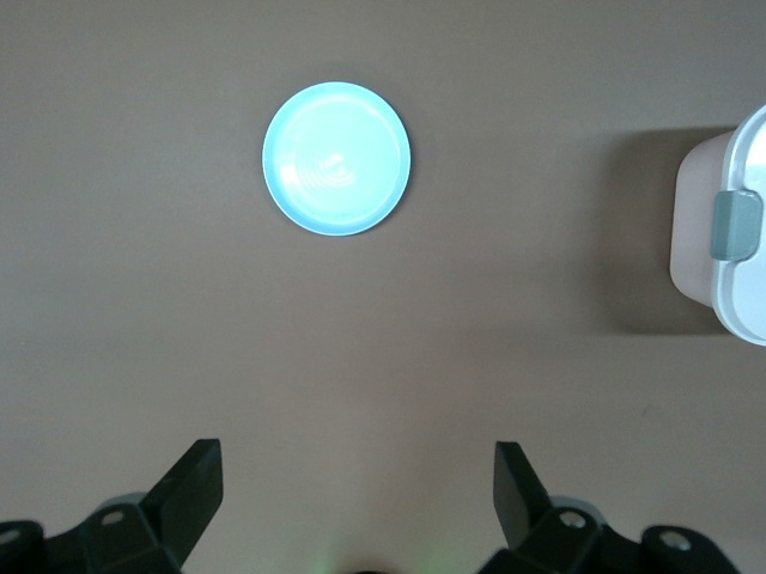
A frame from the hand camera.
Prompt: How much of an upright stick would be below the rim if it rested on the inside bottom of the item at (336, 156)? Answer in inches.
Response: 0.4

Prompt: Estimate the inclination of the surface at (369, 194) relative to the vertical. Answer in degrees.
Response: 87

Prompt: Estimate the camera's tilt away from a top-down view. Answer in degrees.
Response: 10

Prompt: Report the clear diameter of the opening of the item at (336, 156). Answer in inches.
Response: 6.6

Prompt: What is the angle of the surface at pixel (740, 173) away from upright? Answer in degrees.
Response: 70

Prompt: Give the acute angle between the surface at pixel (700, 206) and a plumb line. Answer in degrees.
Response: 9

